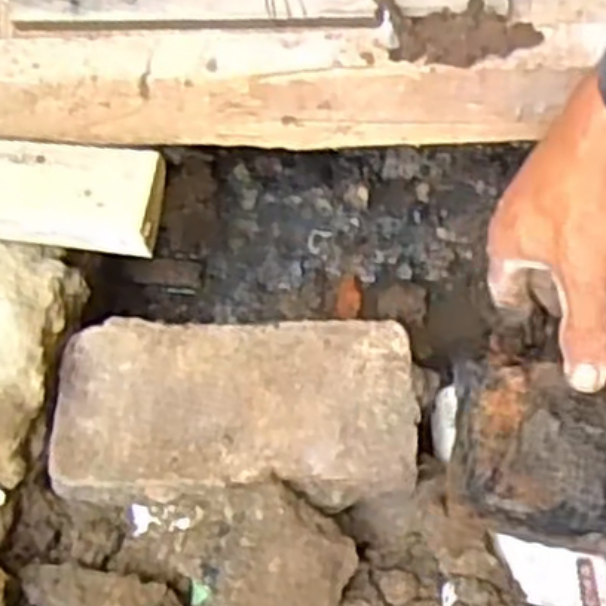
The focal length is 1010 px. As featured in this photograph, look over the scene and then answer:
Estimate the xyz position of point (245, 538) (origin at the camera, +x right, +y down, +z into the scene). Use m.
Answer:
(-0.031, 0.127, 0.550)

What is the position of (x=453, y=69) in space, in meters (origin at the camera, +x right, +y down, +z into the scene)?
(0.088, -0.136, 0.579)

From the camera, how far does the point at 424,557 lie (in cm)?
61.7

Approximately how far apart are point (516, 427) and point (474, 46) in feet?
0.71

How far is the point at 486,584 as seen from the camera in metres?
0.57

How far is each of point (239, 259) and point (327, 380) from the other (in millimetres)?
236

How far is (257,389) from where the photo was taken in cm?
60.4

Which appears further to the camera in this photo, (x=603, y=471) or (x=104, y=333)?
(x=104, y=333)

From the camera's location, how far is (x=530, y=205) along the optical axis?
51.2 cm

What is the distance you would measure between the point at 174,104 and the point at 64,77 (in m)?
0.07

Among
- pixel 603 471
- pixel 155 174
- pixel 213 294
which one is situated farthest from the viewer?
pixel 213 294

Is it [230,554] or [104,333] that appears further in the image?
[104,333]

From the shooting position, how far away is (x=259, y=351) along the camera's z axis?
61.5cm

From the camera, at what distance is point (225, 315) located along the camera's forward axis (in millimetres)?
796

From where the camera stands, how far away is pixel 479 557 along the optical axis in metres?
0.56

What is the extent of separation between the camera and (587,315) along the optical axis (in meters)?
0.52

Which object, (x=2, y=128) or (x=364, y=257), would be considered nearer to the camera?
(x=2, y=128)

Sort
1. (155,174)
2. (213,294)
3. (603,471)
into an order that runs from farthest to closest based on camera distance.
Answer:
(213,294) > (155,174) > (603,471)

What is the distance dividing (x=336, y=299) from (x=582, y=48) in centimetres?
29.8

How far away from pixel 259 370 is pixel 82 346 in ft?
0.37

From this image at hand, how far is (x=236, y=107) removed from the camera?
0.60 m

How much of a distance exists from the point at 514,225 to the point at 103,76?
0.26 m

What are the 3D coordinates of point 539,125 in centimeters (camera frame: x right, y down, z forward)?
(14.3, -10.7, 60.2)
